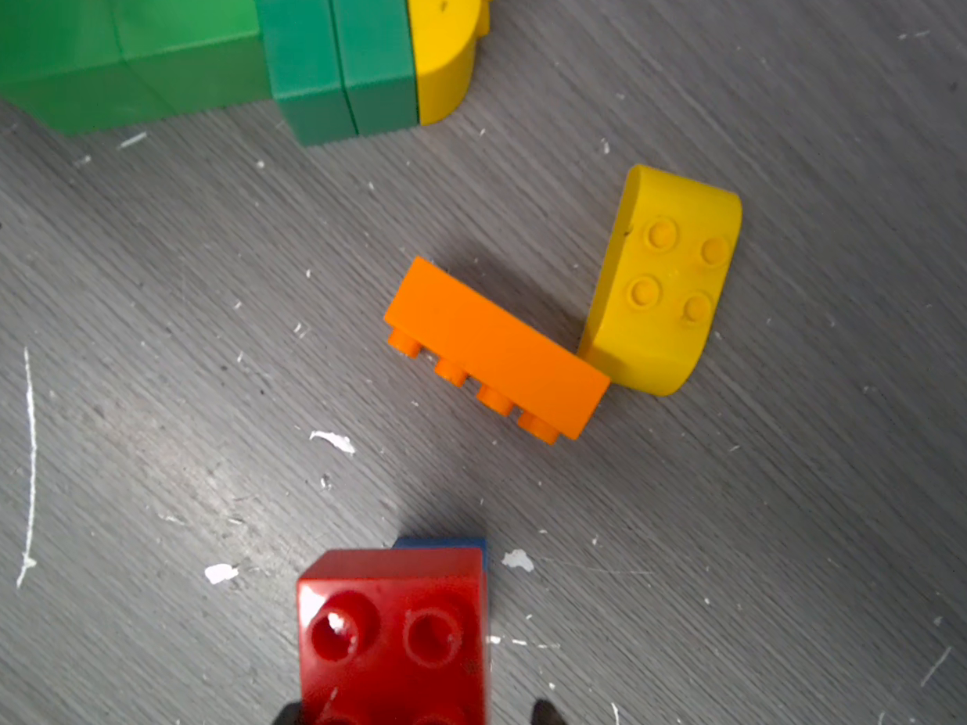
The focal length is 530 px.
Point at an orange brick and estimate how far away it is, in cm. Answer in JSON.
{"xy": [442, 318], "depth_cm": 14.2}
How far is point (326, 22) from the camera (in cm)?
13.4
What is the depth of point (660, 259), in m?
0.15
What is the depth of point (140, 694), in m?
0.19
